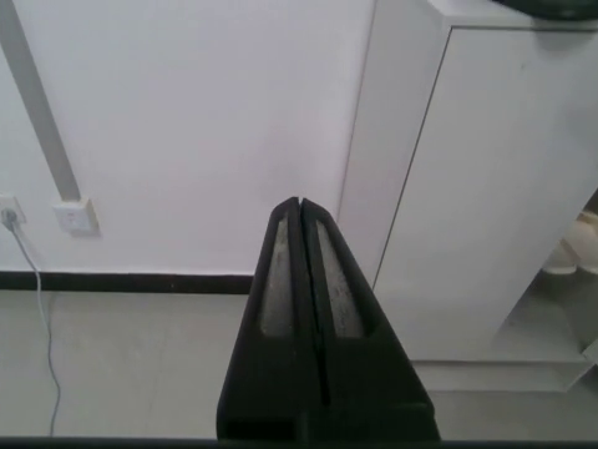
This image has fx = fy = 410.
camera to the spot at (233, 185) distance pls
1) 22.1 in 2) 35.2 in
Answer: 2
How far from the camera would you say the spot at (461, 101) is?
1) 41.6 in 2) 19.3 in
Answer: 2
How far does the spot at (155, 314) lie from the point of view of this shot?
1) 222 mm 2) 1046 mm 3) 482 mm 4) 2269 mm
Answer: 2
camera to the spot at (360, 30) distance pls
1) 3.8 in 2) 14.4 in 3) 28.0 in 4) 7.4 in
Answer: 3
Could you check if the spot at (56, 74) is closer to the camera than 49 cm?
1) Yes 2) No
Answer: 2
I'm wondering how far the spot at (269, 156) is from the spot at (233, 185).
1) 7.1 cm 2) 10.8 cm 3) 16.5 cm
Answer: 2
